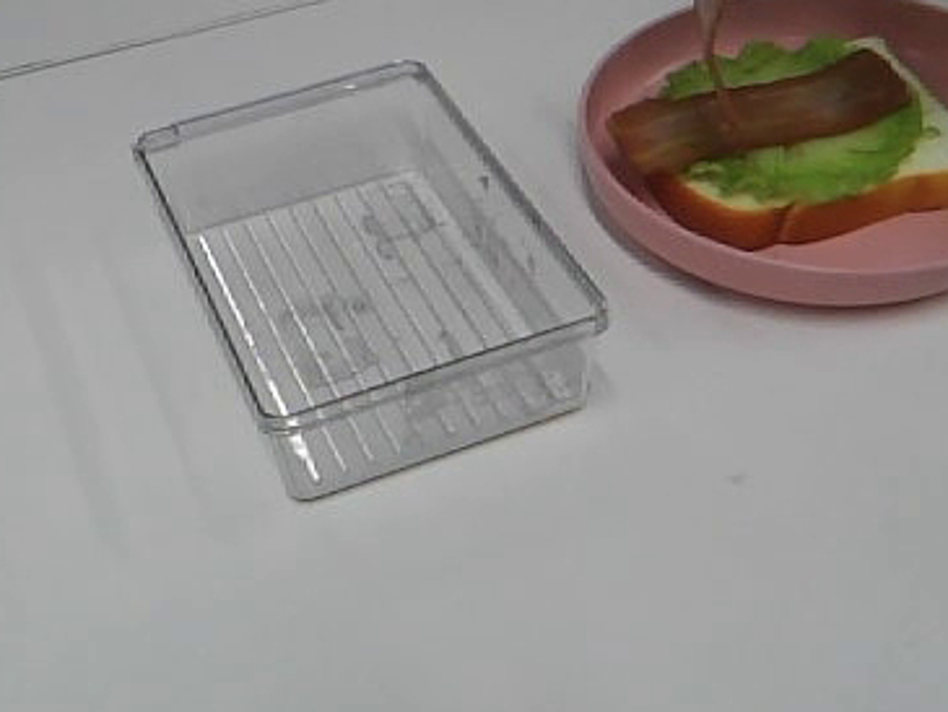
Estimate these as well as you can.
Q1. Is the sandwich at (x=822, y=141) less than 8.1cm in width?
A1. No

Q2. Tell me whether the plate at (x=907, y=258) needs to go down or up in the image to reach the sandwich.
A2. Up

Q3. the spot where the bacon at (x=661, y=136) is: what camera-relative move (left/right, up/down, forward/back) gets the plate at (x=907, y=258) there?
A3. Left by 9.9cm; up by 5.5cm; forward by 1.5cm

Q4. Imagine someone sliding the sandwich over to the bacon. Right or left, in the image?
A4. Left

